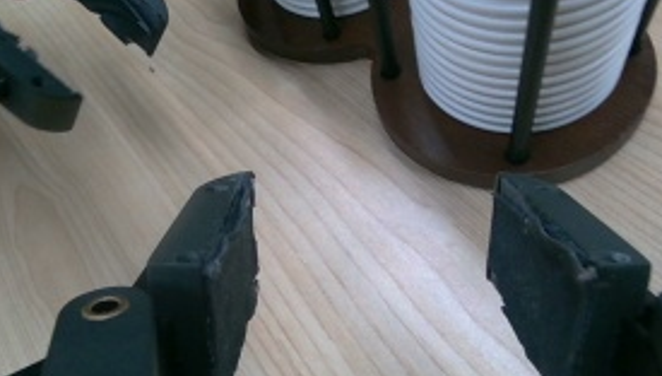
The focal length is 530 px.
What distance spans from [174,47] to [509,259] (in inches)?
9.28

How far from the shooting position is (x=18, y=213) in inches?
9.57

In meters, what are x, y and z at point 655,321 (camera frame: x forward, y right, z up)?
(0.066, 0.041, -0.017)

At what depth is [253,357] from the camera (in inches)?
7.20

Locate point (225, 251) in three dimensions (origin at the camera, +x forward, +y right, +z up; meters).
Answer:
(0.075, -0.015, -0.009)

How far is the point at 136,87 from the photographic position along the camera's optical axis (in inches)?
10.57

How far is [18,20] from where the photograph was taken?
32.6cm

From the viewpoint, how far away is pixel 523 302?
0.284 ft

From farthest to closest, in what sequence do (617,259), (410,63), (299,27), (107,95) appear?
(107,95)
(299,27)
(410,63)
(617,259)

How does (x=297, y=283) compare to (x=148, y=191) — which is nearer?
(x=297, y=283)

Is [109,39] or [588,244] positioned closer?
[588,244]

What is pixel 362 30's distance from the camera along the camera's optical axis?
0.236 meters

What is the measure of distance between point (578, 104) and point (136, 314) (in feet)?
0.545

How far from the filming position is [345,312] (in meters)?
0.184

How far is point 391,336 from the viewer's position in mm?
176

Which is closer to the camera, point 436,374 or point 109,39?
point 436,374

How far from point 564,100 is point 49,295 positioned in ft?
0.698

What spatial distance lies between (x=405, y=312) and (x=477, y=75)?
3.25 inches

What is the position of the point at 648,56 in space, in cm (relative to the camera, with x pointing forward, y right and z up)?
(19.5, 11.9, 4.9)

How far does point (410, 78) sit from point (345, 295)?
0.092 m

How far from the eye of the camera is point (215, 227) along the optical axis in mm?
79

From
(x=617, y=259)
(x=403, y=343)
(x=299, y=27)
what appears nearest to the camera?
(x=617, y=259)
